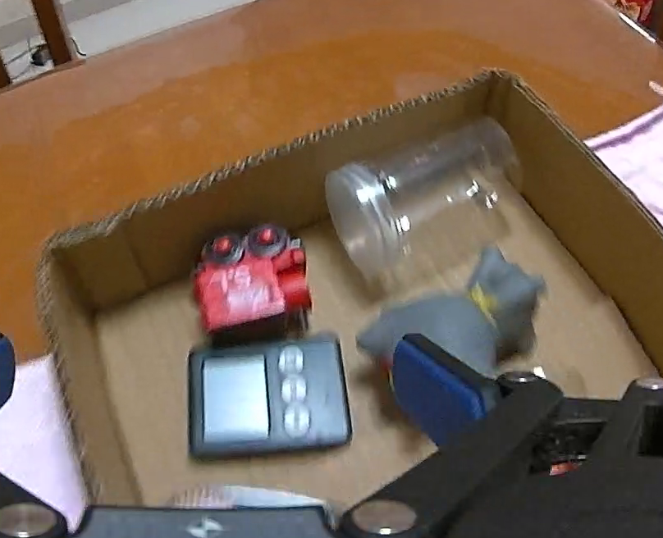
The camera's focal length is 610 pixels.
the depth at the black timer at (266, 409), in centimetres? Approximately 25.5cm
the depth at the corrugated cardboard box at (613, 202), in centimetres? Approximately 26.4cm
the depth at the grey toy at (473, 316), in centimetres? Approximately 24.6cm
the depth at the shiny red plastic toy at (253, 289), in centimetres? Approximately 26.7cm
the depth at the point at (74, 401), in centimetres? Approximately 20.8cm
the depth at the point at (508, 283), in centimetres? Approximately 24.9cm
